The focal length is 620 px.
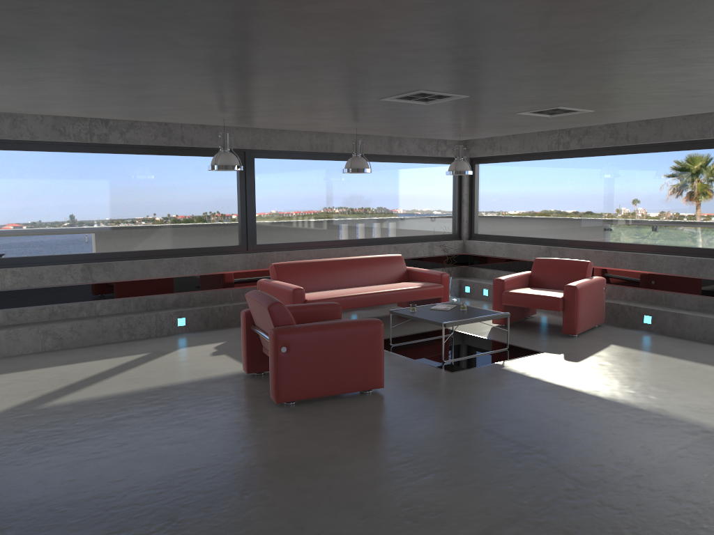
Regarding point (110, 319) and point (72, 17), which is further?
point (110, 319)

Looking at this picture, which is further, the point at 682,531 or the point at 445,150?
the point at 445,150

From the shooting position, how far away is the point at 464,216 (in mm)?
11279

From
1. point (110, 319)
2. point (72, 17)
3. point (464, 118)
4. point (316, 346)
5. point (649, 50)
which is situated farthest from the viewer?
point (110, 319)

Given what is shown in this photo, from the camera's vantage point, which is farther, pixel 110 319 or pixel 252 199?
pixel 252 199

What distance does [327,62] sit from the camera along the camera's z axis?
401 centimetres

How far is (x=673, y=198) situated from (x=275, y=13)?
7053 mm

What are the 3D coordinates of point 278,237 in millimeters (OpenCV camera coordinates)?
(-1185, -448, 9344)

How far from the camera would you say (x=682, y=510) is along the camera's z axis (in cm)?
349

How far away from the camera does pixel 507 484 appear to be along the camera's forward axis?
381 cm

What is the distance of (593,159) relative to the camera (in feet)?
30.2

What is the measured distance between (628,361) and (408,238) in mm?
4815

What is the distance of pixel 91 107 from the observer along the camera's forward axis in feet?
19.5

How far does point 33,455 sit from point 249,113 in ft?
12.5

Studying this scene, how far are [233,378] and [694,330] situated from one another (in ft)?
18.2

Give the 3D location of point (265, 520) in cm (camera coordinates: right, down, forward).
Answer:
(-51, 140, 341)

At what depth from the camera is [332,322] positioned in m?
5.41

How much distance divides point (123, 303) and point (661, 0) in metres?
7.03

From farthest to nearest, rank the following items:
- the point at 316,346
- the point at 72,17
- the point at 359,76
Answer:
the point at 316,346
the point at 359,76
the point at 72,17

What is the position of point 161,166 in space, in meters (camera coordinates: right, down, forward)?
(-2.61, -1.36, 8.26)

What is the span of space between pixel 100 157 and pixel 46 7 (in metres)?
5.34

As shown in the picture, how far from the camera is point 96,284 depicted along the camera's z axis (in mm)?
7795

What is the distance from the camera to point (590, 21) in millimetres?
3120
